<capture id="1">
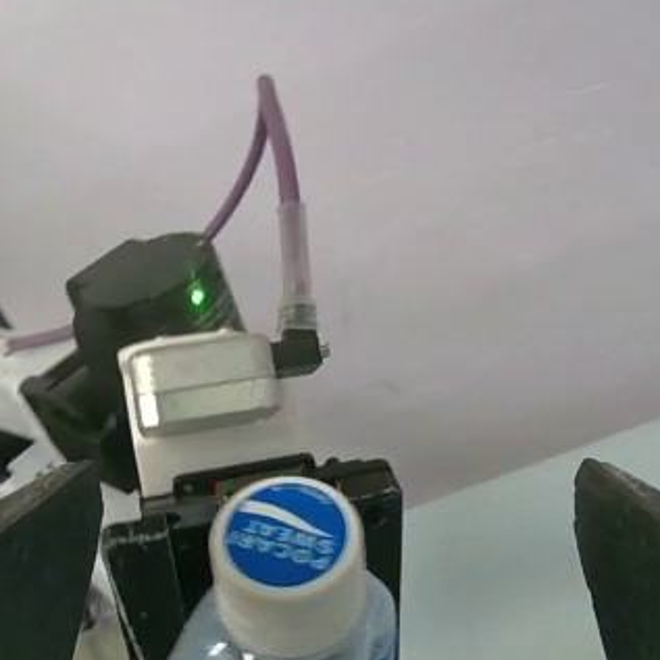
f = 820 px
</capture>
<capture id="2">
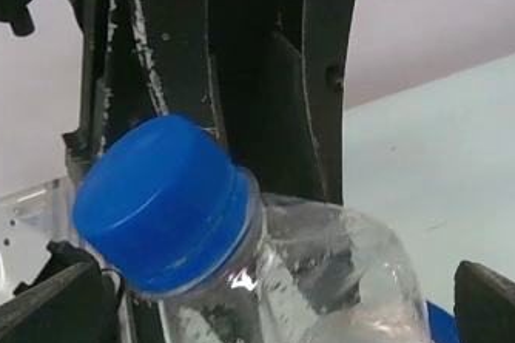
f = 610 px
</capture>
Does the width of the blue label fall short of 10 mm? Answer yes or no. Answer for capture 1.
no

